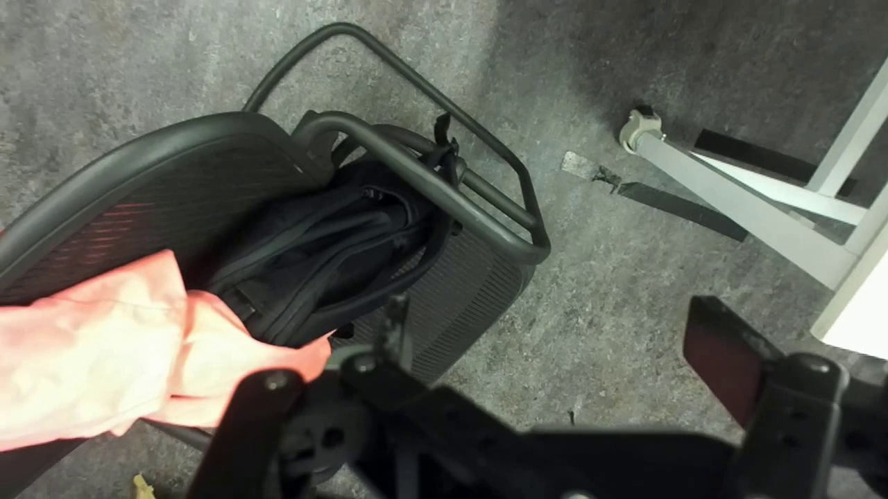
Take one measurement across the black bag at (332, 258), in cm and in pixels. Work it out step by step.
Physical size ≈ 14.7 cm
Edge pixels: (294, 198), (366, 312)
Size in the image = √((366 - 294)² + (312 - 198)²) = 135 px
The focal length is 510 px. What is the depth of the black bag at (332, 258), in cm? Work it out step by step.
Depth = focal length × physical size / size in the image = 510 × 14.7 / 135 = 55.5 cm
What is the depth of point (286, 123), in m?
1.260
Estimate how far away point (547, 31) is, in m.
1.182
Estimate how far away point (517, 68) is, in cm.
121.5
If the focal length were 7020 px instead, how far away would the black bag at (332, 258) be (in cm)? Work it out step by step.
Depth = focal length × physical size / size in the image = 7020 × 14.7 / 135 = 764.4 cm
